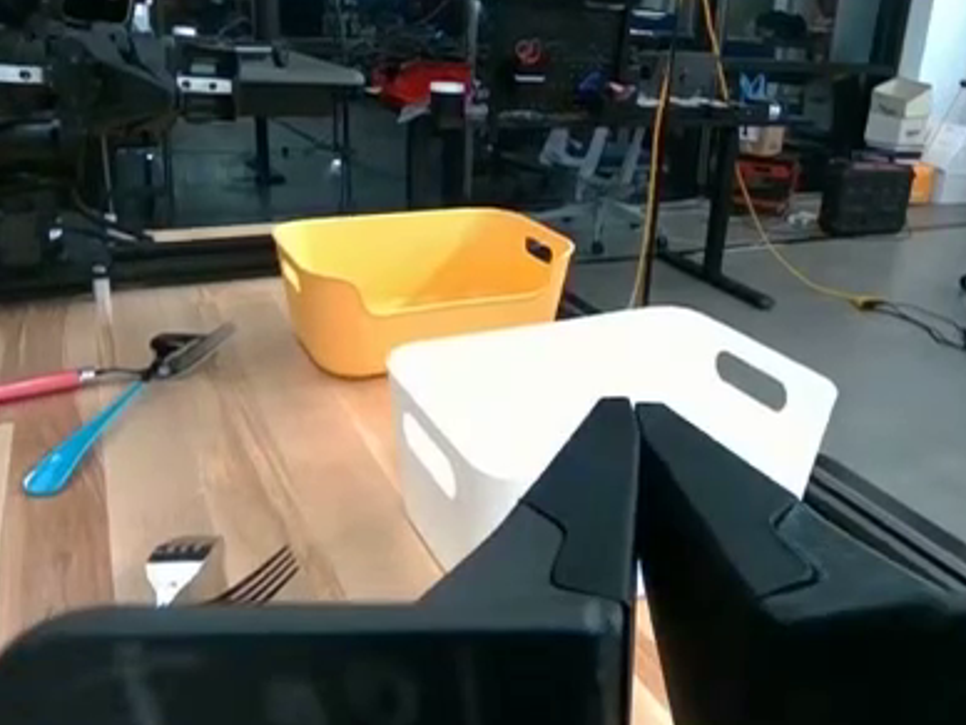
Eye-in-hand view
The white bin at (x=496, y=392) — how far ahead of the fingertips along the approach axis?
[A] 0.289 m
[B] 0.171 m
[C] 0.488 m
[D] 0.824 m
[A] 0.289 m
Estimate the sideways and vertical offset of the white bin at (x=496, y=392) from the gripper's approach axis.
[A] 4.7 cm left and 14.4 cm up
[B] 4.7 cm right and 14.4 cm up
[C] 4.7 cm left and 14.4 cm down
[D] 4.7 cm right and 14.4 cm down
[C] 4.7 cm left and 14.4 cm down
